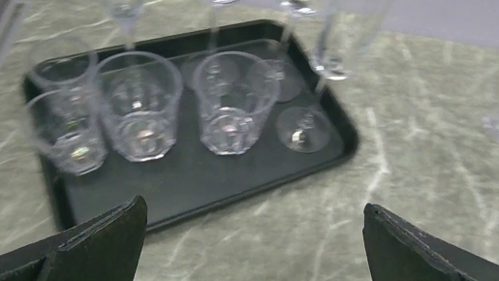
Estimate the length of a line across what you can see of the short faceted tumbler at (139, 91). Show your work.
Real span ≈ 11.6 cm
Edges: (132, 52), (151, 158)
Span in pixels = √((151 − 132)² + (158 − 52)²) = 108 px
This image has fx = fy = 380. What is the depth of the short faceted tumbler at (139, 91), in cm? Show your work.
Distance from the camera = focal length × real span ÷ span in pixels = 380 × 11.6 ÷ 108 = 40.8 cm
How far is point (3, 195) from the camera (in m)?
0.37
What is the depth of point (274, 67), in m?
0.52
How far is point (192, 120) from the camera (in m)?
0.45
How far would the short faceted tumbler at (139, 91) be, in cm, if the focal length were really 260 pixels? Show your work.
Distance from the camera = focal length × real span ÷ span in pixels = 260 × 11.6 ÷ 108 = 27.9 cm
